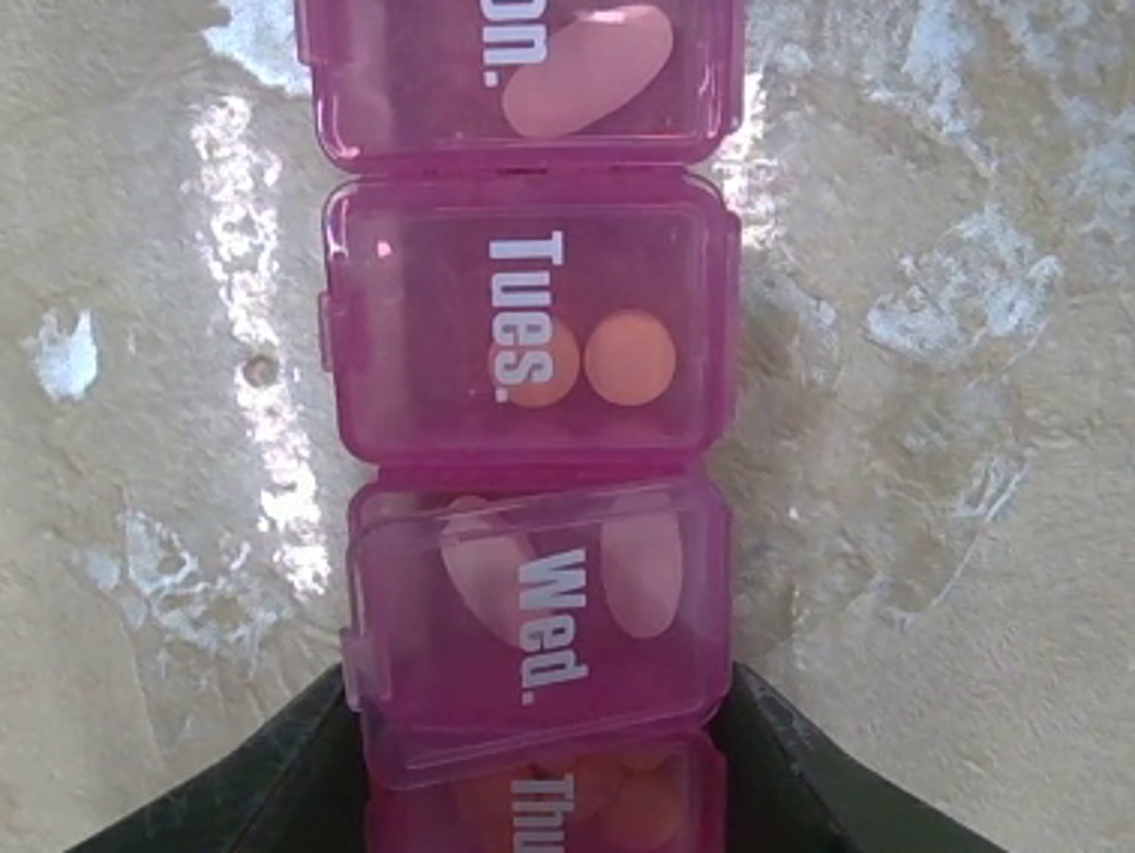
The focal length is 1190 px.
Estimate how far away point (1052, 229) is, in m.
0.13
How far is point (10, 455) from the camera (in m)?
0.14
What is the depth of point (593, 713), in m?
0.12
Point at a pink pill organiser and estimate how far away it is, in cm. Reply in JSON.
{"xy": [529, 319], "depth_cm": 11.3}
